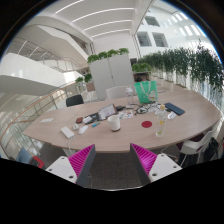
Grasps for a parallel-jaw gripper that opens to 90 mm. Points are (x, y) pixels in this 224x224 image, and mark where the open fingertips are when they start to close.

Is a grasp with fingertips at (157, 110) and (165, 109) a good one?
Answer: Yes

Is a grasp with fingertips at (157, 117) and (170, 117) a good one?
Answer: No

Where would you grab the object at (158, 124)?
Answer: [[156, 110], [168, 110]]

